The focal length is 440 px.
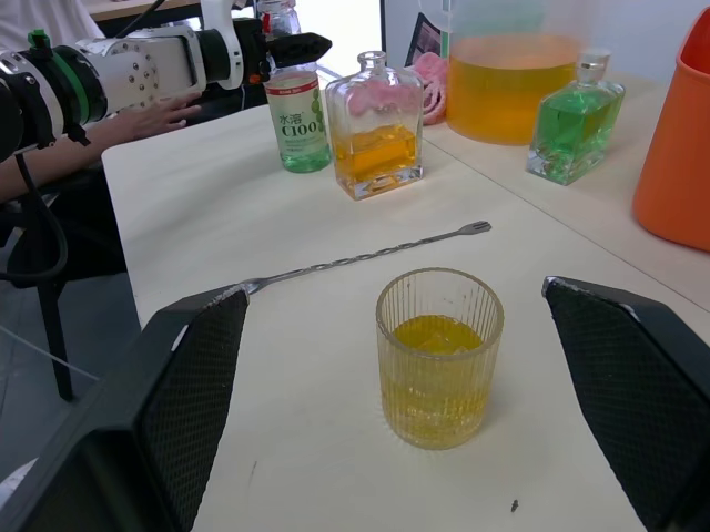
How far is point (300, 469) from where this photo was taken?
267 millimetres

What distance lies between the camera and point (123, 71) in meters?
0.36

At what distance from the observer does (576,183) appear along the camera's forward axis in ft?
1.60

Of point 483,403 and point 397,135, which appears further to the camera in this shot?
point 397,135

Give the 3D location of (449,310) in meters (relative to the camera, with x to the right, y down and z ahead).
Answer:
(0.060, 0.029, 0.270)

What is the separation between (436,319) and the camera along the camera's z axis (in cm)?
27.6

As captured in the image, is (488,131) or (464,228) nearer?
(464,228)

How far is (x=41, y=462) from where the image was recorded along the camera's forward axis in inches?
2.02

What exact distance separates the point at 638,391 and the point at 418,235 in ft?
1.20

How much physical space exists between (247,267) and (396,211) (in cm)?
16.8

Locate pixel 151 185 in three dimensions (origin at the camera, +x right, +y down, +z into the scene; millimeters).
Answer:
(-251, -97, 540)

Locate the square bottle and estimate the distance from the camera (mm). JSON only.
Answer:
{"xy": [376, 128], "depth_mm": 454}

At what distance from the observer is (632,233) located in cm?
41.3

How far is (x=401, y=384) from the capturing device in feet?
0.78

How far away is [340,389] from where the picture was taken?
30.9 centimetres

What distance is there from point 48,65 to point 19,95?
0.119 feet

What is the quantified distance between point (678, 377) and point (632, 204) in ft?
1.39
